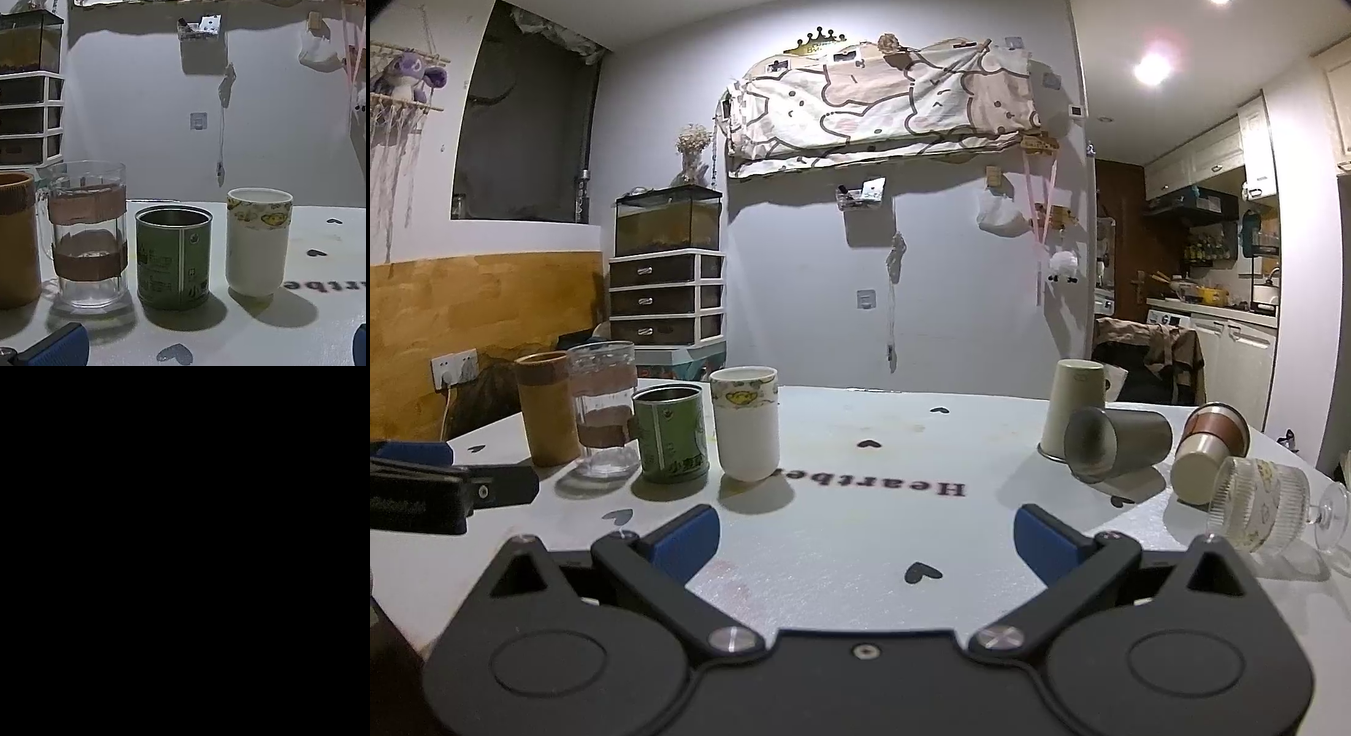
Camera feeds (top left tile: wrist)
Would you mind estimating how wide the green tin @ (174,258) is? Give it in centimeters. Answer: 6.7 cm
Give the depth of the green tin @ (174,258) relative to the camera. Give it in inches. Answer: 13.8 in
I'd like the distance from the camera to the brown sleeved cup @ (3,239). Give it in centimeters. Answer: 32.2 cm
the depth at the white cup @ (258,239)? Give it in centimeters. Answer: 36.7 cm
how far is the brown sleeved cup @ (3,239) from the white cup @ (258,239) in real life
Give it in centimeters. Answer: 23.3 cm
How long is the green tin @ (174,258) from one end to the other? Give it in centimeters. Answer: 10.4 cm
